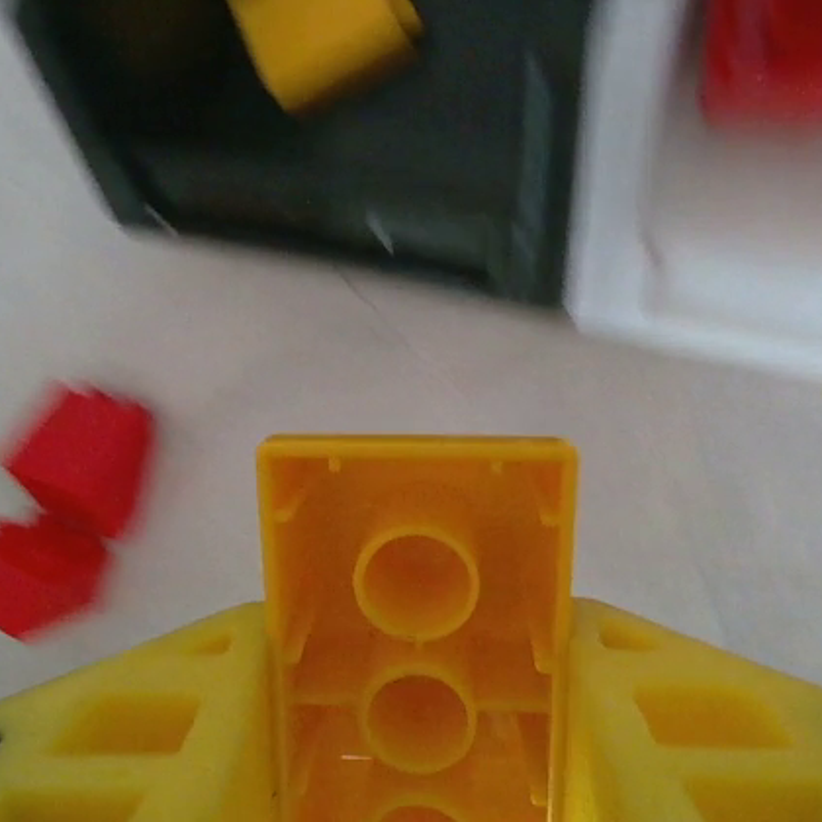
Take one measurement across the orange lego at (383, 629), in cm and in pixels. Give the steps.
True size ≈ 3.1 cm
Edge pixels: (267, 629), (568, 629)
Size in the image = 568 - 267 = 301 px
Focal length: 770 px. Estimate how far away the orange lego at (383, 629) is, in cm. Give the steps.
Distance = focal length * true size / size in the image = 770 * 3.1 / 301 = 7.9 cm
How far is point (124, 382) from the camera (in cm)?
23.8
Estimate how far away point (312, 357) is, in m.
0.219
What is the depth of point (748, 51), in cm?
15.6
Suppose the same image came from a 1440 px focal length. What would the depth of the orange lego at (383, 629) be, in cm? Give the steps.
Distance = focal length * true size / size in the image = 1440 * 3.1 / 301 = 14.8 cm
